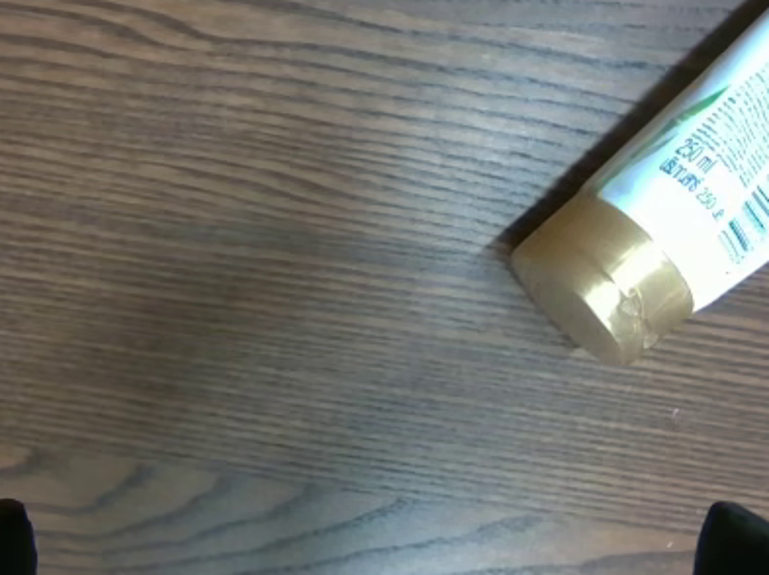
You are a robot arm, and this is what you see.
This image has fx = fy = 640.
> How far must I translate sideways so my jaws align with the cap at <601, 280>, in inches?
2.6 inches right.
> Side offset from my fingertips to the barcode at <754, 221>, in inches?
4.3 inches right.
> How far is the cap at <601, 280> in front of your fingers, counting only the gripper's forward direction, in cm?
8.7 centimetres.
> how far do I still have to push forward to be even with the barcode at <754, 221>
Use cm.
9.4 centimetres.
